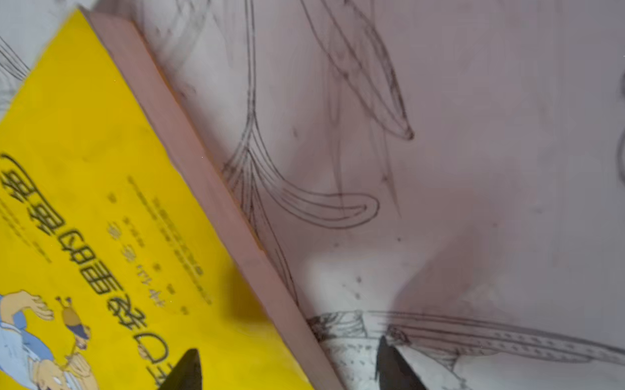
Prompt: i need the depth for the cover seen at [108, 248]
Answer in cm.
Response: About 11.7 cm.

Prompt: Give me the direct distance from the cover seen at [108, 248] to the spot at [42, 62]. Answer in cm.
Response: About 6.1 cm.

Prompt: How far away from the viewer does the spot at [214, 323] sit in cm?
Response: About 11.2 cm.

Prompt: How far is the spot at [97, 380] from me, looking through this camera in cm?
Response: About 14.6 cm.

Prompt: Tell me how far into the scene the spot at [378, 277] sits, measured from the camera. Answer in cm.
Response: About 10.4 cm.

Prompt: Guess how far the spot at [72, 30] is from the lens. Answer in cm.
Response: About 9.1 cm.

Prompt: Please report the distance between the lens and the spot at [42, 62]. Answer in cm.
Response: About 9.8 cm.

